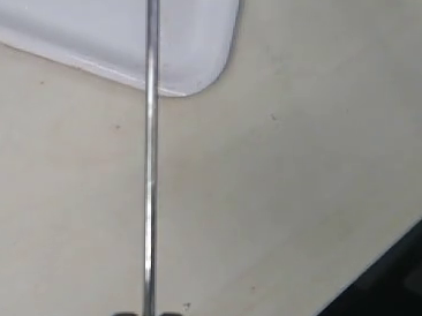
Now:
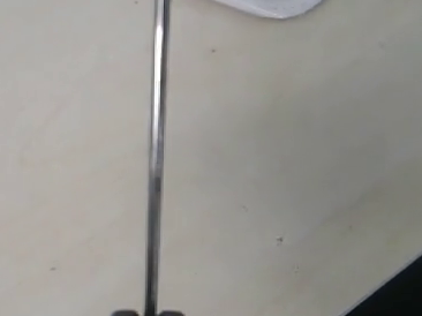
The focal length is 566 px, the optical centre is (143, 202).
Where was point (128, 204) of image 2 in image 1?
[38, 274]
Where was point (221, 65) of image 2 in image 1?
[126, 139]
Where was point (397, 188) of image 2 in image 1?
[295, 248]
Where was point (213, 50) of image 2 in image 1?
[118, 125]
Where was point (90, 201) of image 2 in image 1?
[0, 273]
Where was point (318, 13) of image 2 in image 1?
[214, 91]
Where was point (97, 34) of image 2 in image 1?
[4, 112]
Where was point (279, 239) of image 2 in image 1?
[188, 301]
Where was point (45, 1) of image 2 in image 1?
out of view
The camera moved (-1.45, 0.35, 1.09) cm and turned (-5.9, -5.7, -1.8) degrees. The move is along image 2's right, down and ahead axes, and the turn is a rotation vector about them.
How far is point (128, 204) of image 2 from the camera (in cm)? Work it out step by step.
In image 1: (38, 274)
Lens distortion: small
With the camera's turn undone = (38, 274) rotated by (5.9, 5.7, 1.8) degrees = (95, 212)
Shift in x = 95 - 128 = -33 px
Pixels from centre = 95 - 143 = -48 px
Depth = (focal length * move right - pixels from centre * move ahead) / shift = (566 * (-1.45) - (-48) * 1.09) / (-33) = (-820.7 - (-52.32)) / (-33) = -768.38 / (-33) = 23.3 cm
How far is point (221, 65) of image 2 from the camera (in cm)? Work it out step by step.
In image 1: (126, 139)
Lens distortion: small
With the camera's turn undone = (126, 139) rotated by (5.9, 5.7, 1.8) degrees = (186, 79)
Shift in x = 186 - 221 = -35 px
Pixels from centre = 186 - 143 = 43 px
Depth = (focal length * move right - pixels from centre * move ahead) / shift = (566 * (-1.45) - 43 * 1.09) / (-35) = (-820.7 - 46.87) / (-35) = -867.57 / (-35) = 24.8 cm
